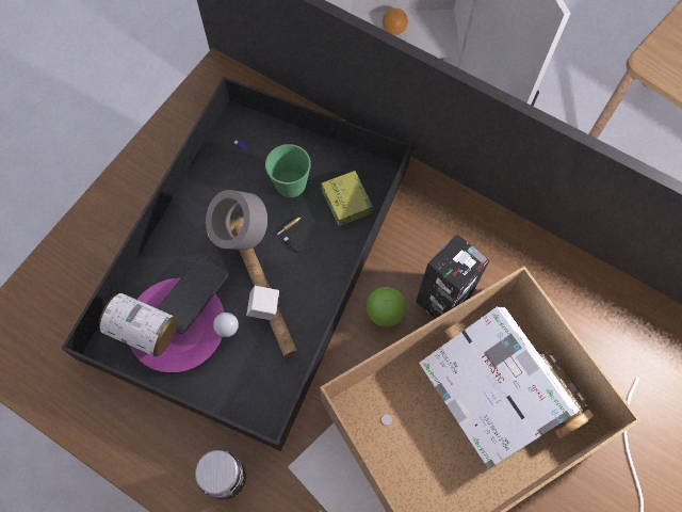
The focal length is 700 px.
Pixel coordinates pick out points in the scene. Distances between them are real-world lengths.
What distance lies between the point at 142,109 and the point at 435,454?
1.51 meters

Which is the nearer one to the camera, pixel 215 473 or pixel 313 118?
pixel 215 473

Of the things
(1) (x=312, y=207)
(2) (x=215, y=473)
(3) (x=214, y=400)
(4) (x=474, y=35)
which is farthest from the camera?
(4) (x=474, y=35)

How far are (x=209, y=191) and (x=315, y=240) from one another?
0.767 feet

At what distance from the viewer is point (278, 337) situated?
48.60 inches

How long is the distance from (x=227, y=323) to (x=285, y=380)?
0.465 ft

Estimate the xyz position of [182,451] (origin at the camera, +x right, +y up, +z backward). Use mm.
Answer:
(-267, -330, -1184)

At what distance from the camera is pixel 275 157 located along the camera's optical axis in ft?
4.37

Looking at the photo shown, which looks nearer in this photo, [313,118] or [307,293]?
[307,293]

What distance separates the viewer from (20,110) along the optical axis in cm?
220.1

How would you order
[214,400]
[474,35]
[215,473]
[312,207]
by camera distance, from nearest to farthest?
[215,473] < [214,400] < [312,207] < [474,35]

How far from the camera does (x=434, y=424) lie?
1.20 metres

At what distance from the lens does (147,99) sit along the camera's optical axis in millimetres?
2218

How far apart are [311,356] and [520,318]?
0.38 metres

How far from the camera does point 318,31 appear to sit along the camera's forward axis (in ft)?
4.07

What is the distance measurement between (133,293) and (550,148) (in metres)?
0.77

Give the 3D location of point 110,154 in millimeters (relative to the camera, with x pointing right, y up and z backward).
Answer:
(-704, 310, -2142)

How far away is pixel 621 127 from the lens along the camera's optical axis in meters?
2.19

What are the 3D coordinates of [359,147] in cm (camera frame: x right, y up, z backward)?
(3.7, 21.6, -140.4)

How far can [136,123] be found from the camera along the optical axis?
2.19 metres

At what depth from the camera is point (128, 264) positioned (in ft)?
4.22

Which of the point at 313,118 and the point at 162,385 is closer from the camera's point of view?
the point at 162,385

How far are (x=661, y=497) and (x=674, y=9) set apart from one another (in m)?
1.24
